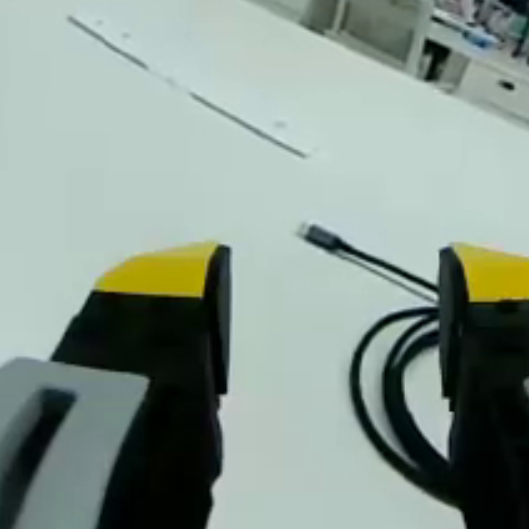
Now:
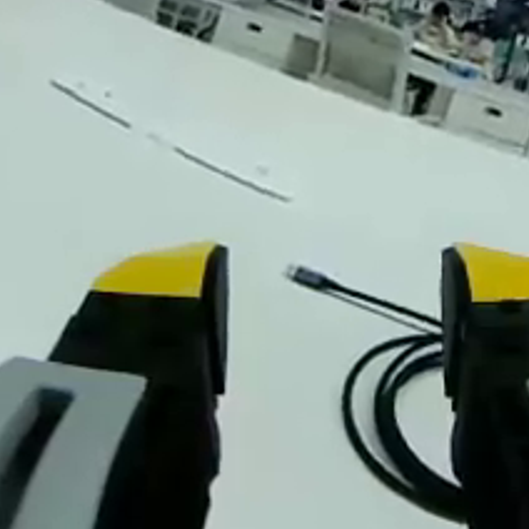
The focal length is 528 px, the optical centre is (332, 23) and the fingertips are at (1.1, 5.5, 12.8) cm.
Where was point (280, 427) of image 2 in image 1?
[289, 402]
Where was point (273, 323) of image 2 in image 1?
[283, 287]
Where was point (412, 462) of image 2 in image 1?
[419, 441]
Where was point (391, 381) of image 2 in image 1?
[399, 355]
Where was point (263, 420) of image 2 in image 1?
[272, 394]
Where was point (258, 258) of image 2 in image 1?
[271, 216]
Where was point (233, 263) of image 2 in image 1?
[238, 253]
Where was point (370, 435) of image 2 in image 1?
[377, 411]
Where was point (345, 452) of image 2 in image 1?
[351, 428]
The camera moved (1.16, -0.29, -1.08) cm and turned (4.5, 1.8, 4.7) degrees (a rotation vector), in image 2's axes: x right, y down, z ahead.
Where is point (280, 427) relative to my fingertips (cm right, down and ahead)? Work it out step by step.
In image 1: (289, 402)
Lens distortion: too large to triangulate
Depth by eye ≈ 18.1 cm
Right of the camera ≈ -2.3 cm
Down from the camera ≈ 17.8 cm
Offset = (right, down, depth) - fingertips = (-2.3, 17.8, 18.1) - (1.1, 5.5, 12.8) = (-3.4, 12.3, 5.3) cm
Between the fingers? no
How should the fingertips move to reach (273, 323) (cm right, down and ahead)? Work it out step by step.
In image 1: (283, 287)
Lens distortion: too large to triangulate
Depth by eye ≈ 26.5 cm
Right of the camera ≈ -3.4 cm
Down from the camera ≈ 17.1 cm
Offset = (right, down, depth) - fingertips = (-3.4, 17.1, 26.5) - (1.1, 5.5, 12.8) = (-4.5, 11.6, 13.7) cm
Between the fingers? no
